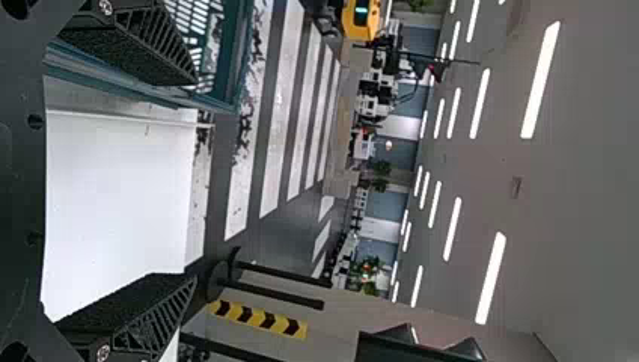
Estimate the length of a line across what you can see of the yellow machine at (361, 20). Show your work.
Actual size ≈ 48.1 cm
Edges: (342, 20), (379, 20)
Size in pixels = 379 - 342 = 37 px
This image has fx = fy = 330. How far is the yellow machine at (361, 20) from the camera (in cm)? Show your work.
Depth = focal length · actual size / size in pixels = 330 · 48.1 / 37 = 429.0 cm
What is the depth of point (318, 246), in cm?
780.0
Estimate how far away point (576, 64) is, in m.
2.98
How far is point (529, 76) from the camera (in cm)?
401.0
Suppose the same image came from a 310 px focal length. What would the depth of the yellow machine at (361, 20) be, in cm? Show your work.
Depth = focal length · actual size / size in pixels = 310 · 48.1 / 37 = 403.0 cm
